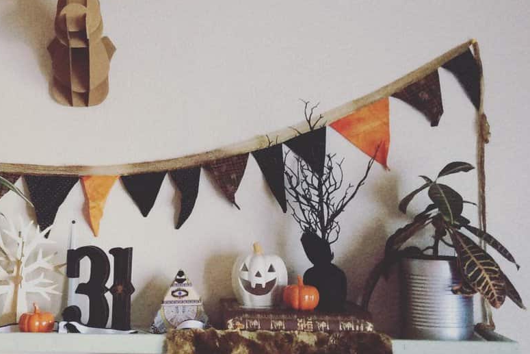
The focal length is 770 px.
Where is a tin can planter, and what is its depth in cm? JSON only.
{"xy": [433, 300], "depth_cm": 106.0}
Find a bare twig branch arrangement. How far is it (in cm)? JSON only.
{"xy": [319, 187], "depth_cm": 112.2}
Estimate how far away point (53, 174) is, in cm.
116.0
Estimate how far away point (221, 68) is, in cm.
118.2
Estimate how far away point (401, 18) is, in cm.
118.9
